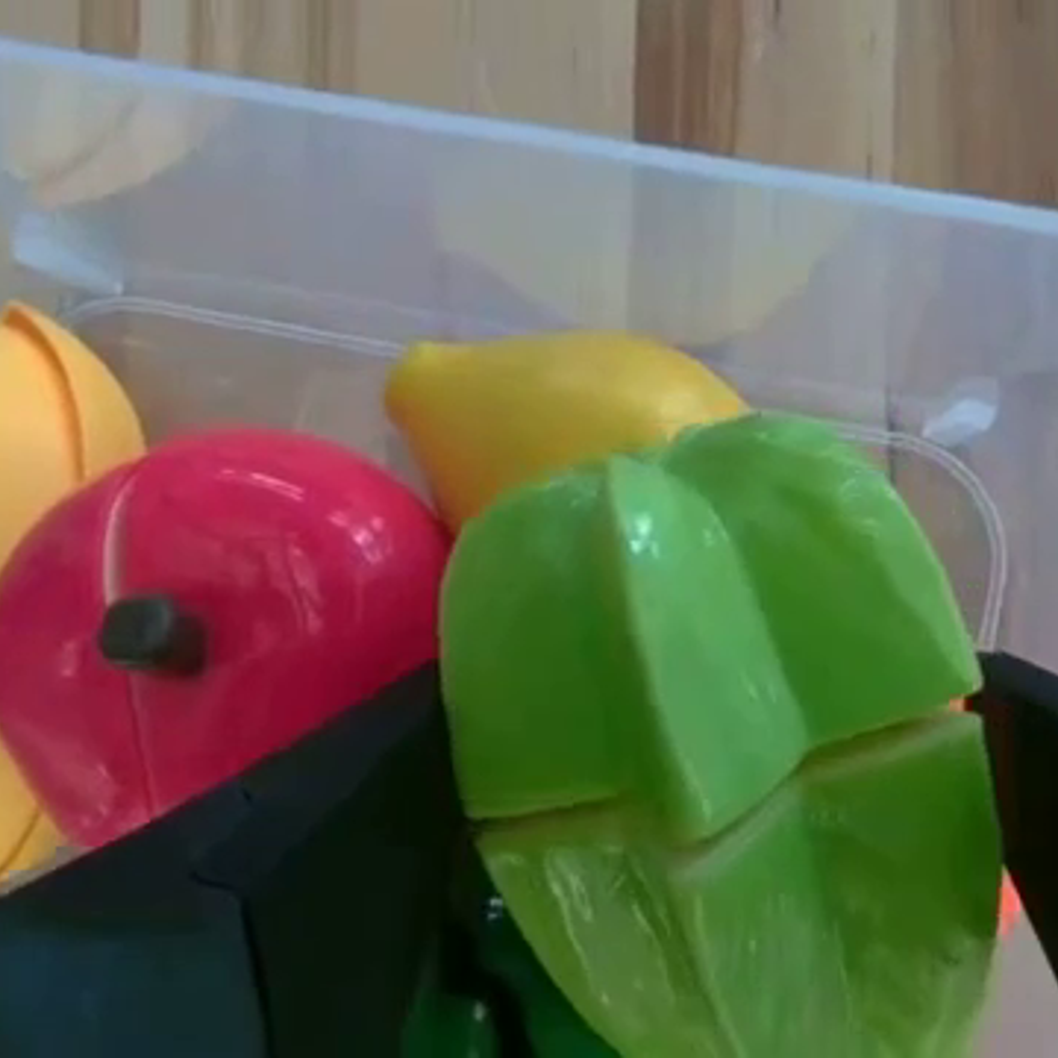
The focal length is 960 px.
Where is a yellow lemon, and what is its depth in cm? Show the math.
Pixel: (548, 398)
Edges: (408, 448), (661, 345)
Apparent span = √((661 - 408)² + (448 - 345)²) = 273 px
Real span ≈ 3.6 cm
Depth = focal length · real span / apparent span = 960 · 3.6 / 273 = 12.7 cm
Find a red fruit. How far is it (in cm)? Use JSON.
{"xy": [195, 630], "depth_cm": 10.4}
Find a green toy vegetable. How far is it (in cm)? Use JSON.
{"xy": [709, 706], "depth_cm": 8.2}
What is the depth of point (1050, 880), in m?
0.088
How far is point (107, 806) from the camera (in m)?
0.108
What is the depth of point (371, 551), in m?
0.108
